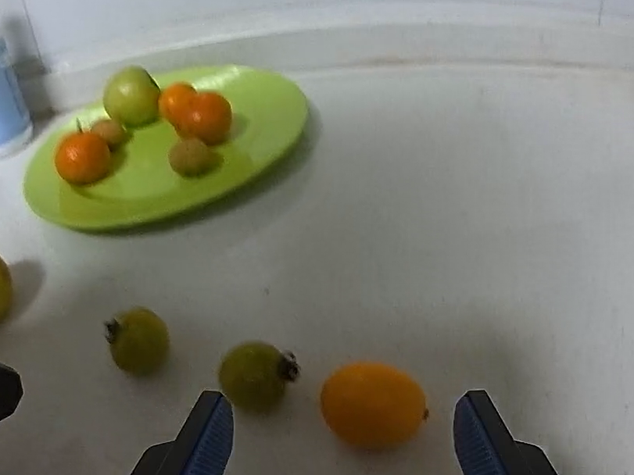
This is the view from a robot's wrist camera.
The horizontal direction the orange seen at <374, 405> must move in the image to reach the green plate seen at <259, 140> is left.
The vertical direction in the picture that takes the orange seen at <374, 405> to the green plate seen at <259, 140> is up.
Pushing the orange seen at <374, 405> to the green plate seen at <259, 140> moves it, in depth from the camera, farther
